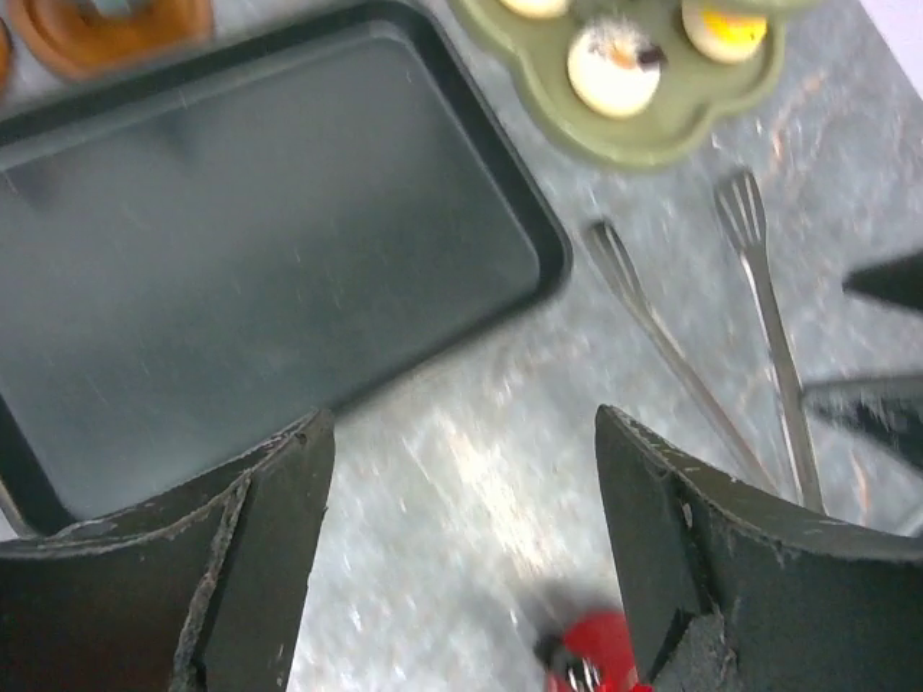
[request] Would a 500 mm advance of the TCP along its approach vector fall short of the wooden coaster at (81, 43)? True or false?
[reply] False
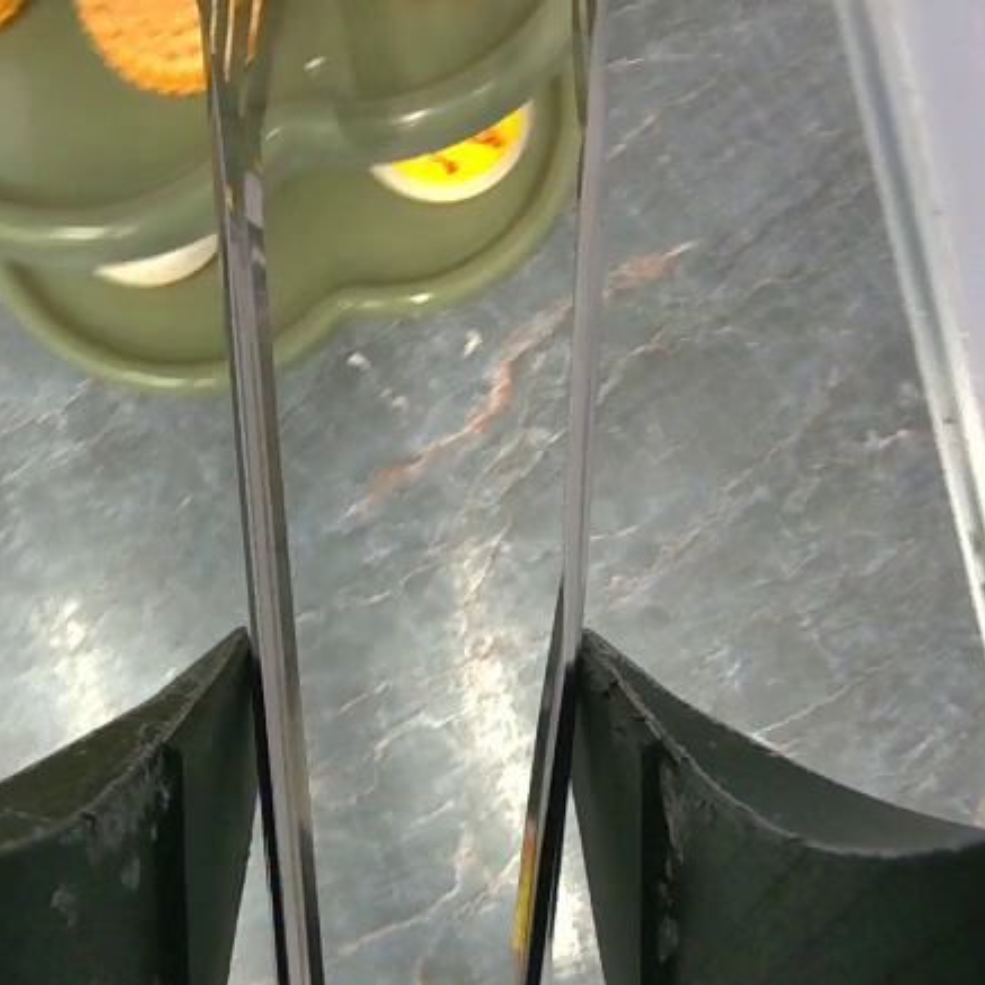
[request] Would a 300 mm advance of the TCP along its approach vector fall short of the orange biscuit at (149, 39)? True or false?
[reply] False
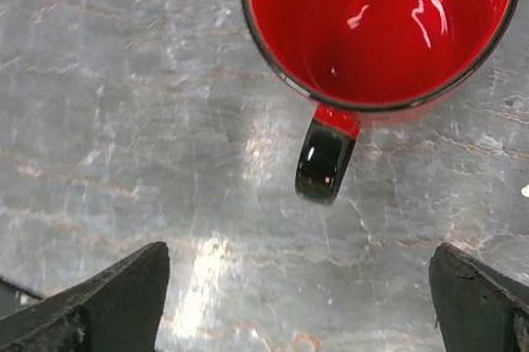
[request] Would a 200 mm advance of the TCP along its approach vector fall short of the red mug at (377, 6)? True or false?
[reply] False
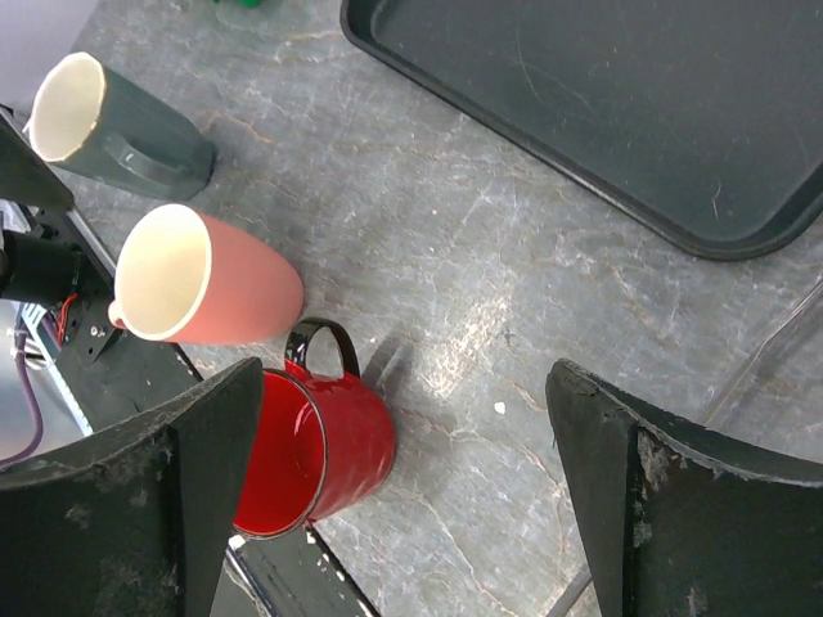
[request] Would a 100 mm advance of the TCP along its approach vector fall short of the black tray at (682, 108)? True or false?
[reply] True
